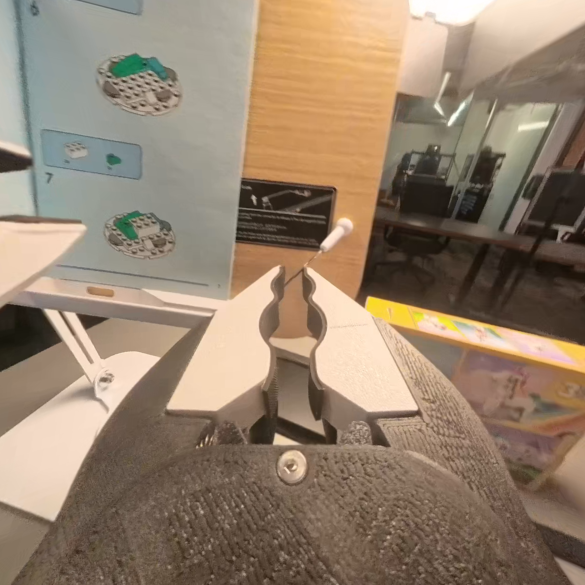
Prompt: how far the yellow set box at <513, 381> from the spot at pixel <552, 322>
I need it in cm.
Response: 263.2cm

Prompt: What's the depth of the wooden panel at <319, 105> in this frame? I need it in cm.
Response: 14.1cm

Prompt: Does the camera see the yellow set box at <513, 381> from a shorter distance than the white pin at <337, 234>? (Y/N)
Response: N

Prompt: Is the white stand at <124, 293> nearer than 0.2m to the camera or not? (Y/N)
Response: Y

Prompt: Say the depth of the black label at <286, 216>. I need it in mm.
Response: 152mm

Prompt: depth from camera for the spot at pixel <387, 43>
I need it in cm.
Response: 13.4cm

